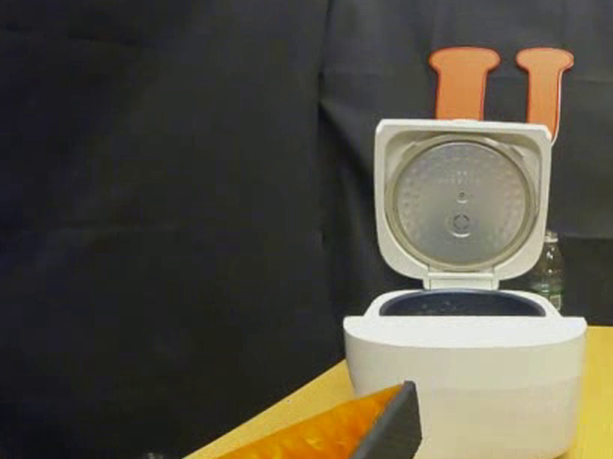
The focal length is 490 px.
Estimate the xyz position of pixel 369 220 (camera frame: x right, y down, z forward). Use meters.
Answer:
(0.150, -0.025, 1.127)

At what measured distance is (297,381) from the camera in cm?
112.5

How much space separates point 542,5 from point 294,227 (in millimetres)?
804

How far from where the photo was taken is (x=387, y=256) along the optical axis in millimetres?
675

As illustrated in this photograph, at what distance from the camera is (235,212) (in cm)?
101.0

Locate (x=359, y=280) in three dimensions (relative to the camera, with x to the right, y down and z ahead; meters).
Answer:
(0.123, 0.138, 1.160)

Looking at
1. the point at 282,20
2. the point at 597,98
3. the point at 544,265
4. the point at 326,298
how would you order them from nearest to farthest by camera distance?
1. the point at 544,265
2. the point at 597,98
3. the point at 282,20
4. the point at 326,298

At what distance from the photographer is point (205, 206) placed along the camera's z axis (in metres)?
0.96

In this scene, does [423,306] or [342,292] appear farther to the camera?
[342,292]

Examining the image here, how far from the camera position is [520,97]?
919mm

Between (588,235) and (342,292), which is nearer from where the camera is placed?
(588,235)

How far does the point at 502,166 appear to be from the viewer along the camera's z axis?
1.941ft

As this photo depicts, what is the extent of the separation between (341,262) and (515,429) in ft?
2.62

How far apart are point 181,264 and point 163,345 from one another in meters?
0.18

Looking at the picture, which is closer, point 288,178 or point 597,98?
point 597,98

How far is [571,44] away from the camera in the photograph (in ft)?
2.77

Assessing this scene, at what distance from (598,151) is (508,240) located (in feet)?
1.42

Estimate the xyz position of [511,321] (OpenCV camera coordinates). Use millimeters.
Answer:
(184, 101, 414)

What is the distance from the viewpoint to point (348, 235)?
3.797 feet

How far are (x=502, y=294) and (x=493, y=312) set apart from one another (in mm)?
32

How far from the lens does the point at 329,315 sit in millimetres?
1188

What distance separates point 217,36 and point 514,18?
2.164 feet

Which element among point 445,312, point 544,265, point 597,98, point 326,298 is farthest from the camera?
point 326,298
